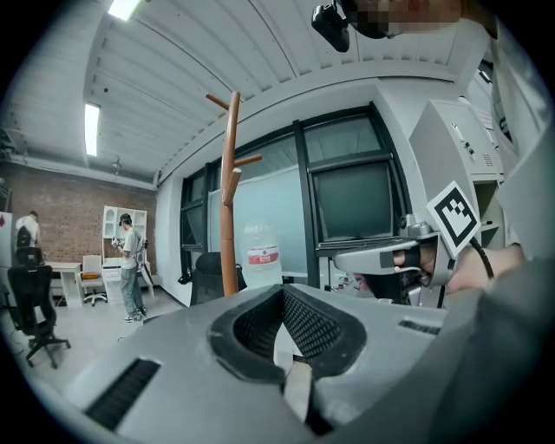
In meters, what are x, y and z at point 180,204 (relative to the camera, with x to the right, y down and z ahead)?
(-2.158, -0.365, 2.480)

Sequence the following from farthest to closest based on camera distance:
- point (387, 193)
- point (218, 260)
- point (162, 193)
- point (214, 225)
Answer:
point (162, 193), point (214, 225), point (387, 193), point (218, 260)

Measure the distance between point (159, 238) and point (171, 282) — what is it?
3.512 feet

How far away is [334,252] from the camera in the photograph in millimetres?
1137

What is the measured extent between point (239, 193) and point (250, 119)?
39.77 inches

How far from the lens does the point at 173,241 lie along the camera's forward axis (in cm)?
225.0

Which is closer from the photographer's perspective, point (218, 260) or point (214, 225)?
point (218, 260)

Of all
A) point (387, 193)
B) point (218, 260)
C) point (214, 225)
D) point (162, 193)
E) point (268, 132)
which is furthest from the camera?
point (162, 193)

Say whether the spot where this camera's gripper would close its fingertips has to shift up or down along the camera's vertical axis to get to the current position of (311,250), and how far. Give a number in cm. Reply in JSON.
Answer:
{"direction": "down", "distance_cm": 22.7}

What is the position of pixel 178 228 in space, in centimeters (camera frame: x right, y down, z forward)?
(-214.4, 16.6, 238.7)

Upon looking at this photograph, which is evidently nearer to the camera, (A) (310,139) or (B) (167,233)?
(A) (310,139)

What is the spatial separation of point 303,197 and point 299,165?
1.182ft

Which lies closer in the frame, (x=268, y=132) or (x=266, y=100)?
(x=266, y=100)

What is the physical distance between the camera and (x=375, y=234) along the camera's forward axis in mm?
1173

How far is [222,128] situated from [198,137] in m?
0.599

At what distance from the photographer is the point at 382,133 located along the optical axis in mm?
1023

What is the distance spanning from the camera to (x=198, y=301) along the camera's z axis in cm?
89.1

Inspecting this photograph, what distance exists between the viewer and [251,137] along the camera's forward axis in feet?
5.492

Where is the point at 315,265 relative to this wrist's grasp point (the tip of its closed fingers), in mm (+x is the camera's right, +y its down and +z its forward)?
(338, 377, 1075)

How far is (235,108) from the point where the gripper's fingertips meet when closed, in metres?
0.474

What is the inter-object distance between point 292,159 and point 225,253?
1.555 m

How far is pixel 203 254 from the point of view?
3.404 feet

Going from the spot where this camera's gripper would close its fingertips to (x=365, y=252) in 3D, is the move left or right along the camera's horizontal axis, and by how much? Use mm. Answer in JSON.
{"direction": "right", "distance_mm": 90}

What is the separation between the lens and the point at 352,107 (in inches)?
44.61

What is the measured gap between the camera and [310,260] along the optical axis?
1.199 metres

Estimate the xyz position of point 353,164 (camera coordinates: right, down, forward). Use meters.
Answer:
(0.729, -0.553, 1.122)

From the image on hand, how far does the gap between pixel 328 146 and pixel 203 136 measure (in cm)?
189.8
